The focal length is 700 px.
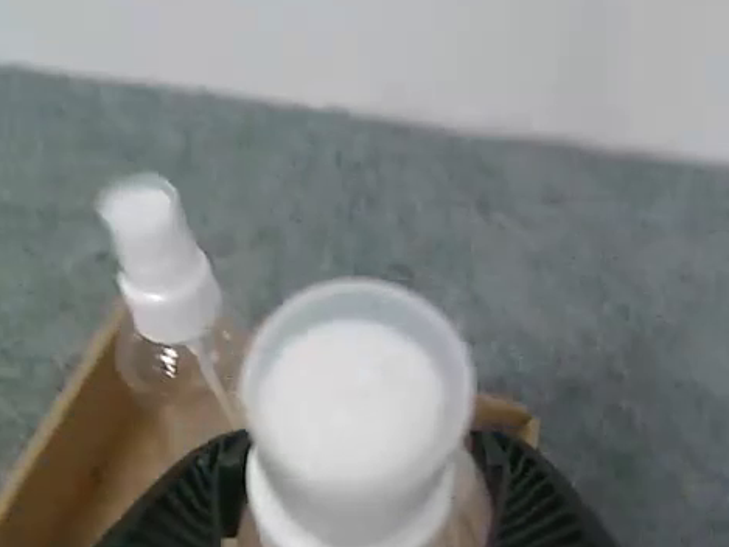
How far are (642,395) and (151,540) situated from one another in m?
0.264

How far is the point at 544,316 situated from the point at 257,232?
0.474ft

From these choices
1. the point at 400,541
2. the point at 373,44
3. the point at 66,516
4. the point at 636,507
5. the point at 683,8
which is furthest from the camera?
the point at 373,44

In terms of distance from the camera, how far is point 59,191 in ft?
1.149

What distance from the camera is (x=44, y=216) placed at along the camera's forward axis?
34.1 cm

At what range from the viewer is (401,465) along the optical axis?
86 mm

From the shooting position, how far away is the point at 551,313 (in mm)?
330

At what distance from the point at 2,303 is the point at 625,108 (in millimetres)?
320

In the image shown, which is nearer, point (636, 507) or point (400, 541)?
point (400, 541)

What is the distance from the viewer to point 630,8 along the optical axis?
329 millimetres

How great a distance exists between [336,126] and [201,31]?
0.083 m

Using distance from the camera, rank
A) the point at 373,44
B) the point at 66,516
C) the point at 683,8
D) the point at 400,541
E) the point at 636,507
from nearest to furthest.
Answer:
the point at 400,541, the point at 66,516, the point at 636,507, the point at 683,8, the point at 373,44

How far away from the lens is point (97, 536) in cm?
25.5

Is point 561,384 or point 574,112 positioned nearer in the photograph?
point 561,384

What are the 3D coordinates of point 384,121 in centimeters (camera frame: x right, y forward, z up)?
(1.2, 39.9, 8.5)

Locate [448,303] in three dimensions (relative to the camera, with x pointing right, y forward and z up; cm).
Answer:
(4.0, 33.0, -1.4)

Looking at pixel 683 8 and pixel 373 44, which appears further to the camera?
pixel 373 44

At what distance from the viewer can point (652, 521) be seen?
0.898 feet

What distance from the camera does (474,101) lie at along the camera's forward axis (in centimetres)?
38.4

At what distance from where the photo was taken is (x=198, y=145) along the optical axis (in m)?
0.376

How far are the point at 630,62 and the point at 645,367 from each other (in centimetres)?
15.3

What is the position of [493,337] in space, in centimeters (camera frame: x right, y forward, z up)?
(6.0, 32.0, -3.0)

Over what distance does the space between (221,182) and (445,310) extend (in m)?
0.132
